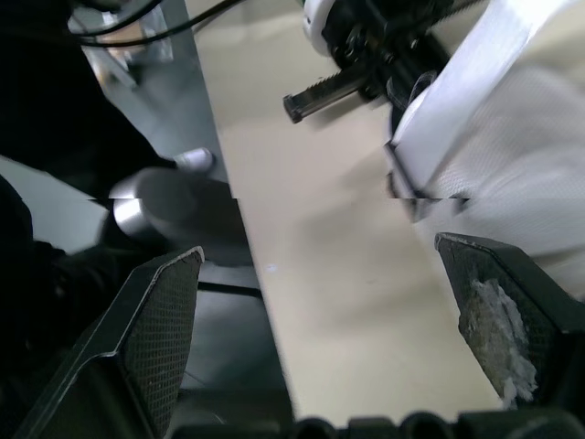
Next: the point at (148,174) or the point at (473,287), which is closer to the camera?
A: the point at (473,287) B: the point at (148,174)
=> A: the point at (473,287)
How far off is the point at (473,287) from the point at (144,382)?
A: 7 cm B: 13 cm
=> A: 7 cm
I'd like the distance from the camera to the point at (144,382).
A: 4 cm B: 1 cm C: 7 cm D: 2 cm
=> C: 7 cm
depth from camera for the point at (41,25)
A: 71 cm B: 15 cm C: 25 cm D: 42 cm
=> C: 25 cm
